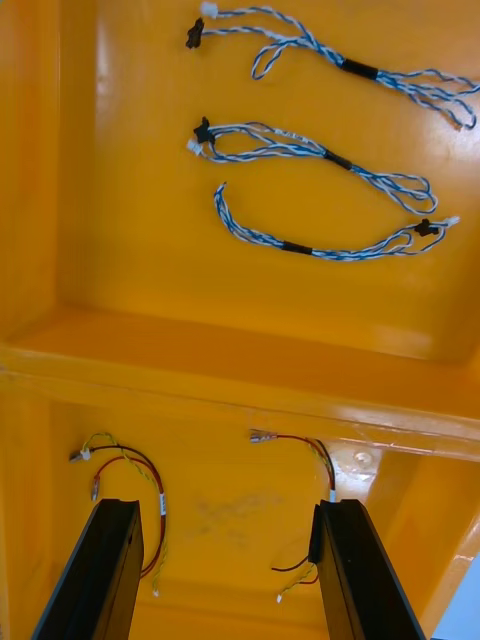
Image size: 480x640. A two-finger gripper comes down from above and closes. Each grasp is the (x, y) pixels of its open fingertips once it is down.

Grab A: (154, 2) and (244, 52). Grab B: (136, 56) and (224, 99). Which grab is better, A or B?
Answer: A

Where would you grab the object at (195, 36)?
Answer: [[173, 22], [218, 52]]

